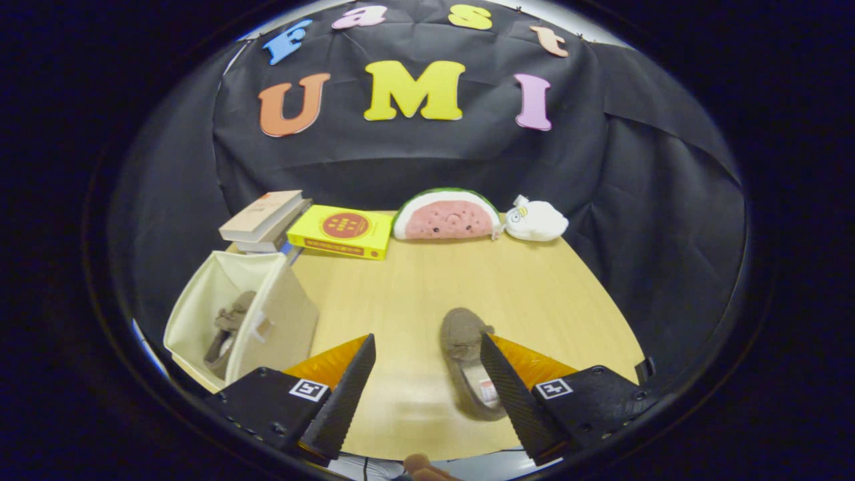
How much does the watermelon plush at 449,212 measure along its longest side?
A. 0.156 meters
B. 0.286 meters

B

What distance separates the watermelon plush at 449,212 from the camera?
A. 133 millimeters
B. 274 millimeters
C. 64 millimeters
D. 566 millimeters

D

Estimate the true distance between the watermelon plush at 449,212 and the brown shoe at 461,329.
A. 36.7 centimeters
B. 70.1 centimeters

A

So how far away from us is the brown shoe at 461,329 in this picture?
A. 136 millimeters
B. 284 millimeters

B

